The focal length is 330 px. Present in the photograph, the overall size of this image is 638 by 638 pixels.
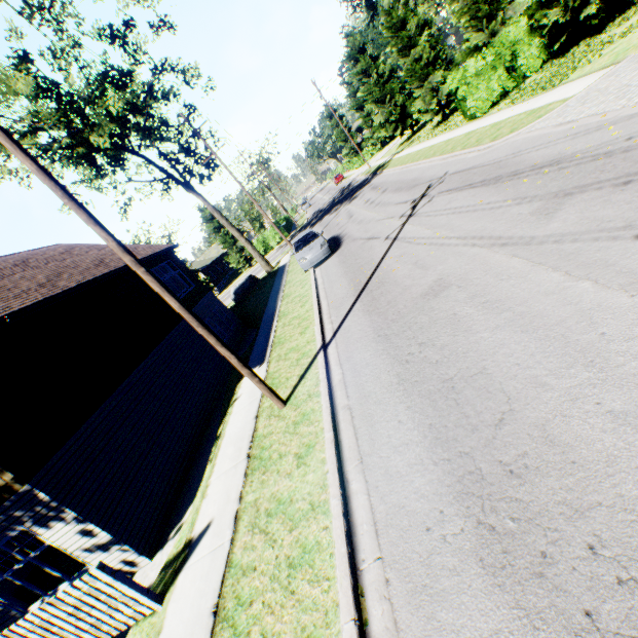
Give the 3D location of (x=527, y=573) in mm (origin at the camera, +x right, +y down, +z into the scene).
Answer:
(1689, 2060, 2650)

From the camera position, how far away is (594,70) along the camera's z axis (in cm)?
1120

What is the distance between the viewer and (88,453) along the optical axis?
28.7 ft

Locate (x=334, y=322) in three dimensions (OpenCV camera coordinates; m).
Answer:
(0.46, 0.09, 9.75)

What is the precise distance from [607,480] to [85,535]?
1030 centimetres

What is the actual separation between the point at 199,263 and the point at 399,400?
193ft

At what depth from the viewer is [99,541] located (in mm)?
8045

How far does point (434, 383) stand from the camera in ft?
16.4

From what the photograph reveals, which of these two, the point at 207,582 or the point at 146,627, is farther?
the point at 146,627

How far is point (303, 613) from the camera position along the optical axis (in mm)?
3522

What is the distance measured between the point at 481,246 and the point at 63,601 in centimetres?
982

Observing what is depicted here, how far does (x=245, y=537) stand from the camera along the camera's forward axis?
5.04m

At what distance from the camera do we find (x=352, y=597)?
10.9ft

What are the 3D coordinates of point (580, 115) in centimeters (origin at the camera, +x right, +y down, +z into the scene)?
(733, -569, 911)

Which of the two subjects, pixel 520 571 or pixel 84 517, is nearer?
pixel 520 571

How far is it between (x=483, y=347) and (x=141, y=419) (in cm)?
1053

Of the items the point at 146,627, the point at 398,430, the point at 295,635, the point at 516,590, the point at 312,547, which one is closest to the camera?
the point at 516,590

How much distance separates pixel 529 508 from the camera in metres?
2.98

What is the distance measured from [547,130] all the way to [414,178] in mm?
8773

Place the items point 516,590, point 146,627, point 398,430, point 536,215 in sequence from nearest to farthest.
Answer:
1. point 516,590
2. point 398,430
3. point 146,627
4. point 536,215

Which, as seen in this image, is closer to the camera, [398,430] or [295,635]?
[295,635]

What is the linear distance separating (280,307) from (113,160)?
2449 cm

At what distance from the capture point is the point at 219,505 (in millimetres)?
6184
